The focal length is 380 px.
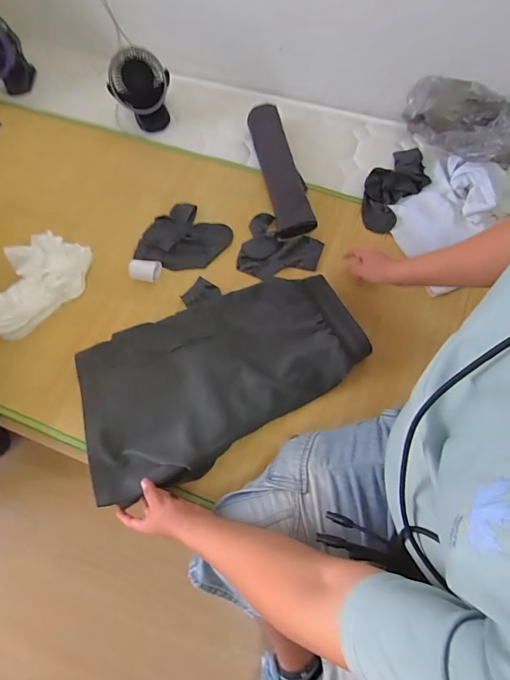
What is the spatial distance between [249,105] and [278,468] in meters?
0.976

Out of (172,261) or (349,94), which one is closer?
(172,261)

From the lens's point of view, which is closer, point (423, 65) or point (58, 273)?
point (58, 273)

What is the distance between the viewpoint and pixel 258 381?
2.313ft

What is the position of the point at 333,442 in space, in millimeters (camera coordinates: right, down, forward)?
(124, 162, 598)

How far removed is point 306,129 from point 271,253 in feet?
1.417

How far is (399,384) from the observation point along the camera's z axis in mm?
743

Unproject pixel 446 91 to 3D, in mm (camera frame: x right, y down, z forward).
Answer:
(467, -605, 921)

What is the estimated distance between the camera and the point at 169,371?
0.744 metres

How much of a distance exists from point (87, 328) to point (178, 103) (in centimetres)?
70.2

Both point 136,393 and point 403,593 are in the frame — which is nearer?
point 403,593

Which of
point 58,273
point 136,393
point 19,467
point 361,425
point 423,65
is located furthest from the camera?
point 423,65

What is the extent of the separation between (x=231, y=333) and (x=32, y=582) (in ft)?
2.682

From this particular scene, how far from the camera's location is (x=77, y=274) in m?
0.842

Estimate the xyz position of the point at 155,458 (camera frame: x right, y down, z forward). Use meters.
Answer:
(-0.175, 0.209, 0.666)

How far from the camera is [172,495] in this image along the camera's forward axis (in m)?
0.681

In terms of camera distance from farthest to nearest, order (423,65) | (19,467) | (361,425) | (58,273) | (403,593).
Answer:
(423,65) > (19,467) > (58,273) > (361,425) > (403,593)

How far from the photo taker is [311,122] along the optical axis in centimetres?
104.1

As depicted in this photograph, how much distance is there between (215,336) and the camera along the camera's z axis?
0.748 metres

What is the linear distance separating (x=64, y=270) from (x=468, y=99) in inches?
40.12

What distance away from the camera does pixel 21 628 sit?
91.1cm

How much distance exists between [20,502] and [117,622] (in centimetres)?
38.9

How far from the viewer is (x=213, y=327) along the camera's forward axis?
757 mm
